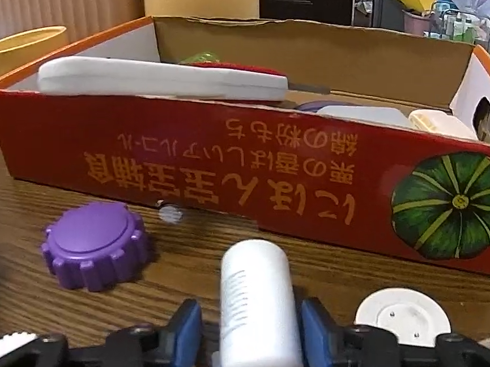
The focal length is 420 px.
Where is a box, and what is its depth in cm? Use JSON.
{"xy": [412, 195], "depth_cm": 17.5}
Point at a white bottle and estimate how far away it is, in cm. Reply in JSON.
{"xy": [261, 358], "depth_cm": 11.3}
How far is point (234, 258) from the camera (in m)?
0.152
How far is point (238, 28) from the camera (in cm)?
38.1
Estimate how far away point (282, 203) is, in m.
0.202
